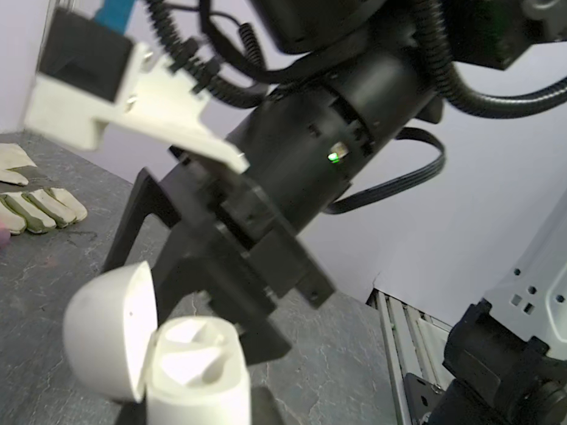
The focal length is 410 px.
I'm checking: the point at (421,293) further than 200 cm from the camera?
No
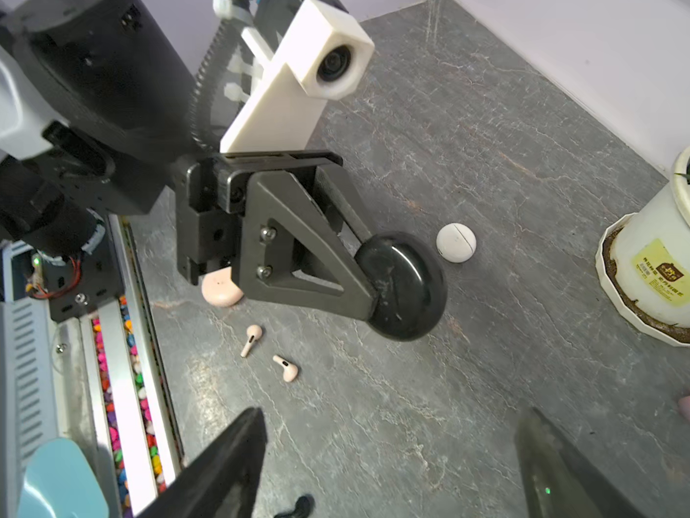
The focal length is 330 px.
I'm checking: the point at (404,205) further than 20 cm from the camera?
Yes
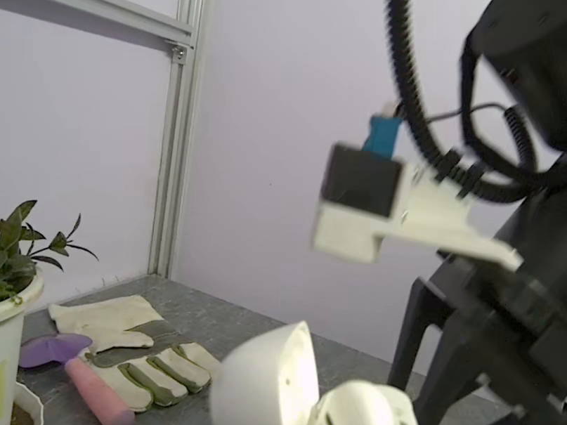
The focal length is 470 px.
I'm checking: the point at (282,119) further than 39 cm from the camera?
Yes
